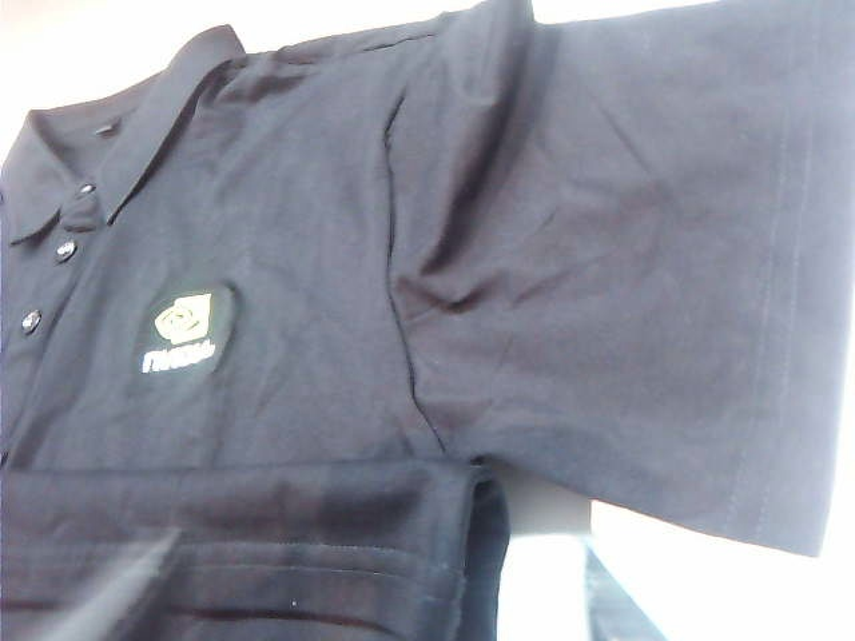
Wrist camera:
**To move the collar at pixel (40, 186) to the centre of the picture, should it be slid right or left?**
right

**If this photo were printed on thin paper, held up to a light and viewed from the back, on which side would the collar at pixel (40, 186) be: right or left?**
right

